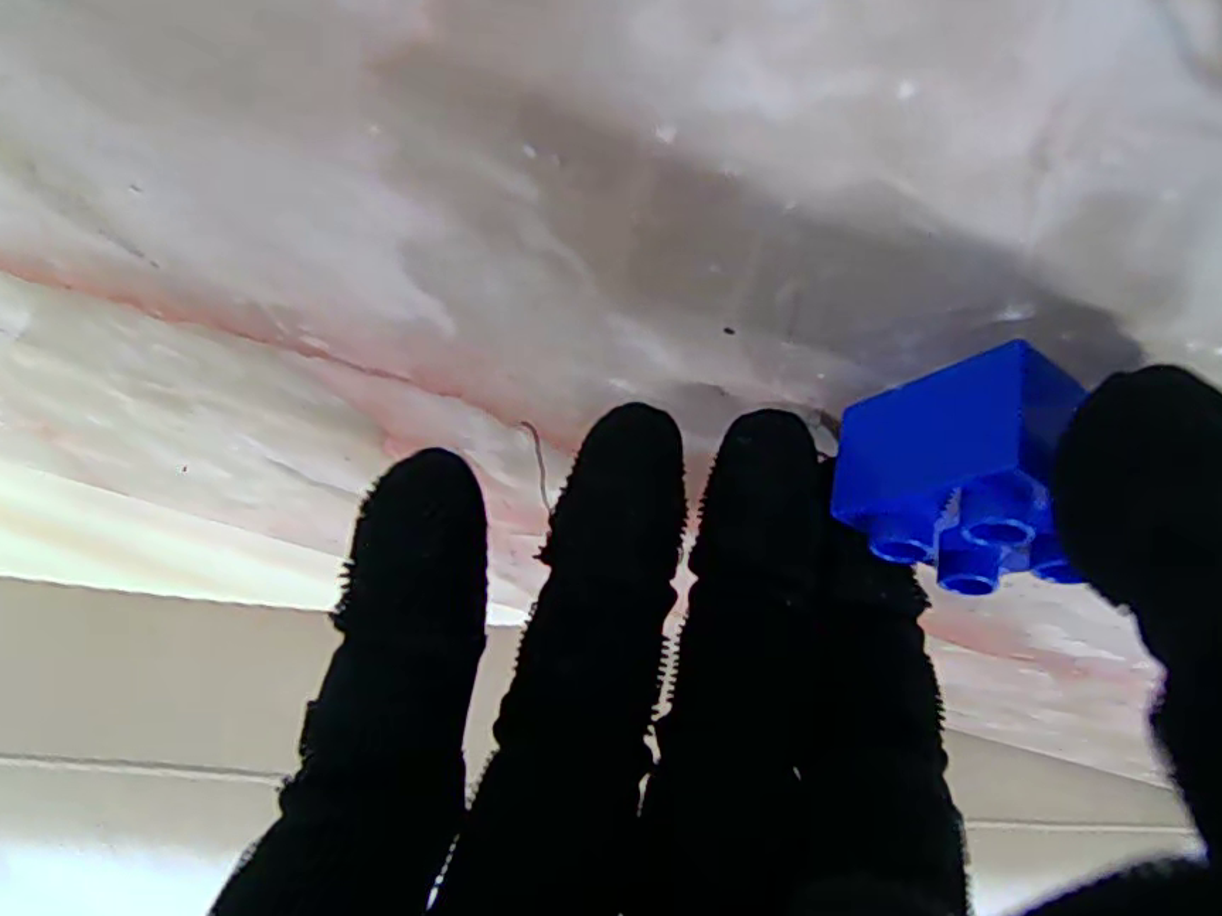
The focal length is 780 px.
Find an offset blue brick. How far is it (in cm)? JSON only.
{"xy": [949, 442], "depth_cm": 9.9}
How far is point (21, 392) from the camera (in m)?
0.210
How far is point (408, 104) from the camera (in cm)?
8.9
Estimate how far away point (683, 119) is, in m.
0.083
